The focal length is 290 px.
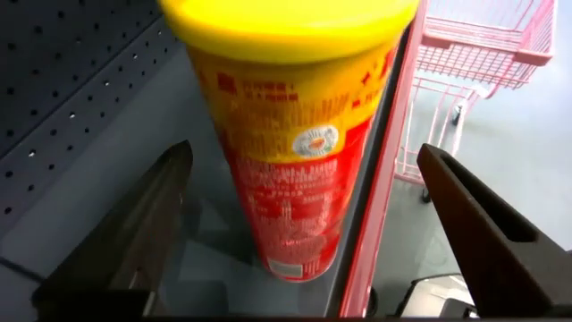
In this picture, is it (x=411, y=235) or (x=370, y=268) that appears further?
(x=411, y=235)

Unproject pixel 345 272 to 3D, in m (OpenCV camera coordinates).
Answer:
(0.048, 0.083, 0.236)

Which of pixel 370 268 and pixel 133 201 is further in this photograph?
pixel 370 268

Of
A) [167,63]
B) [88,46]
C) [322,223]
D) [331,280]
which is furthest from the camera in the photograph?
[167,63]

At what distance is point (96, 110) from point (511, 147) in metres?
1.688

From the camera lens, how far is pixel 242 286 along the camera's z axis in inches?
9.23

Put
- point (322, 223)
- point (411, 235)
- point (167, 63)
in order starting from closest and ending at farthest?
point (322, 223), point (167, 63), point (411, 235)

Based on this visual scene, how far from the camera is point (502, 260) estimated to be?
7.9cm

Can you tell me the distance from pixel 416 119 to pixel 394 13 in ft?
5.158

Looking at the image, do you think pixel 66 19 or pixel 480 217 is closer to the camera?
pixel 480 217

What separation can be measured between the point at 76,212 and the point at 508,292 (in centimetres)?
33.2

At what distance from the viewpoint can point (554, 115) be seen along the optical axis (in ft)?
4.945

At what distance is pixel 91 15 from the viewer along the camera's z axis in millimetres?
283

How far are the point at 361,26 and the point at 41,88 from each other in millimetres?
309

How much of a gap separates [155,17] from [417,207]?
4.099 feet

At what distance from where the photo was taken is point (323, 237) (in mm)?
160

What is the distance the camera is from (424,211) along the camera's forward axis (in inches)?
50.33

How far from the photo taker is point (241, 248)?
0.253m

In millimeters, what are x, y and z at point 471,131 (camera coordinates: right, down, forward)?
(929, -193, 1457)

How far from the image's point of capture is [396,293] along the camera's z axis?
1.139m

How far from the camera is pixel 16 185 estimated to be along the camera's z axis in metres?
0.265

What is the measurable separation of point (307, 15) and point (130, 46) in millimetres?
344

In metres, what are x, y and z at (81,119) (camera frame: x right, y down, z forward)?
(-0.213, -0.052, 0.303)
